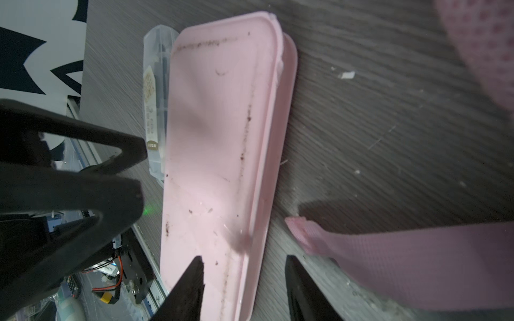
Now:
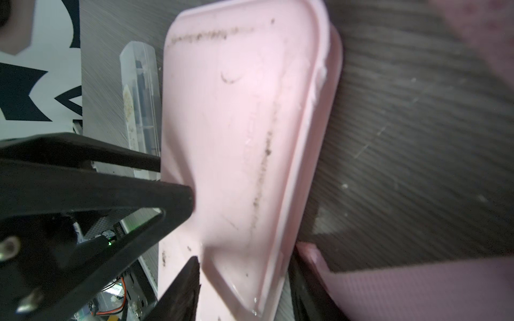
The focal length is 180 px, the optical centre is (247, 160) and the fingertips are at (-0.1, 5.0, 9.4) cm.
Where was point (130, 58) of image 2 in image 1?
[154, 41]
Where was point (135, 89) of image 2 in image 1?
[157, 71]
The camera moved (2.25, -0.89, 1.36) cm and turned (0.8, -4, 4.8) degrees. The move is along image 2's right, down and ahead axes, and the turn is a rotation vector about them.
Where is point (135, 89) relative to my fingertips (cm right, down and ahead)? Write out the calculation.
Match in image 1: (157, 71)
Lens distortion: small
Without the rotation = (157, 71) rotated by (-0.8, 4, -4.8) degrees = (166, 84)
Disparity in x = 166 - 135 = 31 px
Pixels from centre = 166 - 247 = -81 px
Depth = (focal length * move right - pixels from centre * move ahead) / disparity = (180 * 2.25 - (-81) * 1.36) / 31 = (405 - (-110.16)) / 31 = 515.16 / 31 = 16.6 cm
Right of the camera ≈ -10.3 cm
Down from the camera ≈ -6.2 cm
Offset = (right, down, depth) - fingertips = (-10.3, -6.2, 16.6) - (-0.1, 5.0, 9.4) = (-10.2, -11.2, 7.2) cm
If I closed now, would that point be between the fingertips? no
